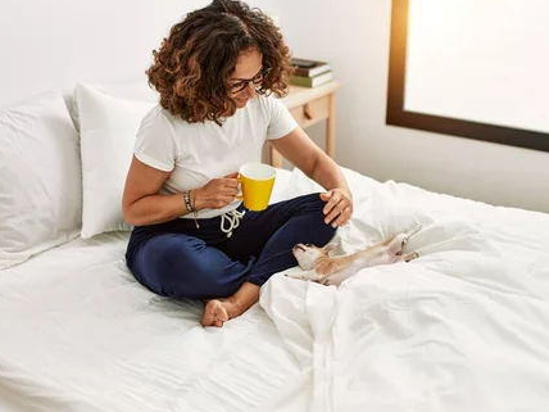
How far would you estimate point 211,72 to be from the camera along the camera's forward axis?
1591 mm

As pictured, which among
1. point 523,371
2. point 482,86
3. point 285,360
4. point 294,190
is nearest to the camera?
point 523,371

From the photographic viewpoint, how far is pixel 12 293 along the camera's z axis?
166 centimetres

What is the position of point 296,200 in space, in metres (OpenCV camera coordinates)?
(0.06, -0.01, 1.86)

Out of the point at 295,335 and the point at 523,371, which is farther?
the point at 295,335

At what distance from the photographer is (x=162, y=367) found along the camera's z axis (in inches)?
54.9

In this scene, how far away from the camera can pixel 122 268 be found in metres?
1.78

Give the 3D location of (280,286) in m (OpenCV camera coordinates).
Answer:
(0.01, 0.19, 1.57)

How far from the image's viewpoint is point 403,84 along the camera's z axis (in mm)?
2833

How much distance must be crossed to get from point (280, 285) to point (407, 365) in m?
0.41

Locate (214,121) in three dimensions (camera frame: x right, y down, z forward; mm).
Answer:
(-148, -210, 1694)

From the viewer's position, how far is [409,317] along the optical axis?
4.45 ft

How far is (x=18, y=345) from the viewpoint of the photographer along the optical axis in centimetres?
148

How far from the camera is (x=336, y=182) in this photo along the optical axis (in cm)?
193

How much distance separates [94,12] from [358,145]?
52.9 inches

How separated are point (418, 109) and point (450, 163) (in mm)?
276

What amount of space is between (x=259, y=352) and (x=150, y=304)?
35 centimetres

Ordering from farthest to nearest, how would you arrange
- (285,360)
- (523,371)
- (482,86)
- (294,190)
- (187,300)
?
(482,86), (294,190), (187,300), (285,360), (523,371)

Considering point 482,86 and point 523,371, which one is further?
point 482,86

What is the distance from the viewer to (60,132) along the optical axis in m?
1.94

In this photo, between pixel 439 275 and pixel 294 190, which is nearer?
pixel 439 275

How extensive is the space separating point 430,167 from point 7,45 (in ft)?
5.65

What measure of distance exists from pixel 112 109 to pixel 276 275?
29.4 inches
